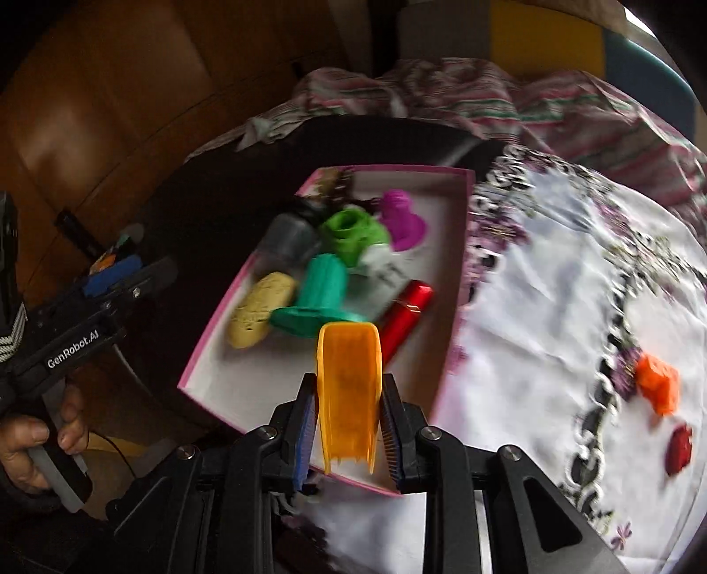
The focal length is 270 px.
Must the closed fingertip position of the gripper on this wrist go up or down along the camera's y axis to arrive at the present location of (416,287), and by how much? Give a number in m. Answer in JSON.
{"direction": "up", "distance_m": 0.051}

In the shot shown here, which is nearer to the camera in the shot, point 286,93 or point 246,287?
point 246,287

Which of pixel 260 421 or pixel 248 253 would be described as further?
pixel 248 253

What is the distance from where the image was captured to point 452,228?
241 millimetres

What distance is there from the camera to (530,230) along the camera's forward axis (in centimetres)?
22.6

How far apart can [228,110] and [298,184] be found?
2.839ft

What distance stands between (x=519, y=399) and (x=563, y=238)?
0.184 m

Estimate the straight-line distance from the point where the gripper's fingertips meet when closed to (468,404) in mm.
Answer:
90

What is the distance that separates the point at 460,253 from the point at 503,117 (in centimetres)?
47.3

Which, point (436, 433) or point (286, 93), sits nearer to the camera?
point (436, 433)

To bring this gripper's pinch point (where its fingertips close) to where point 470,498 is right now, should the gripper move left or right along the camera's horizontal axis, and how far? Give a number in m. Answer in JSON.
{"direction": "right", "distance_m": 0.030}

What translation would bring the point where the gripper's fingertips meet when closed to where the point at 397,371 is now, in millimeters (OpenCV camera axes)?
(34, 7, 55)

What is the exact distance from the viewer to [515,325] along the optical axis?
0.183 metres

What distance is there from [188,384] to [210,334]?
49mm

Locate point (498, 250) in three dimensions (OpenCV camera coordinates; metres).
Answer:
(0.141, -0.055, 0.221)

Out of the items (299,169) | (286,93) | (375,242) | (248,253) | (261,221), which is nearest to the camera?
(375,242)

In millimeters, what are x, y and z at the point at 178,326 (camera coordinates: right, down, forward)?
(-202, 21, 280)

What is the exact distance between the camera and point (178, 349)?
10.20 inches

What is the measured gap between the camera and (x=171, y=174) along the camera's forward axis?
27.99 inches

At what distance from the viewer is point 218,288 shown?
0.962 ft

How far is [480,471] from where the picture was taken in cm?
6.4

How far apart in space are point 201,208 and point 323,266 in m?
0.380

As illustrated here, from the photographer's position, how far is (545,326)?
0.176m

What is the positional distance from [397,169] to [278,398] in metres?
0.266

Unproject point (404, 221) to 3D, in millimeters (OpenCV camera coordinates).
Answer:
(51, -78, 231)

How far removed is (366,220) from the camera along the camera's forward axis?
0.716 feet

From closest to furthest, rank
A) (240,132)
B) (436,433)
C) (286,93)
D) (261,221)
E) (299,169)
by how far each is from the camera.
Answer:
(436,433), (261,221), (299,169), (240,132), (286,93)
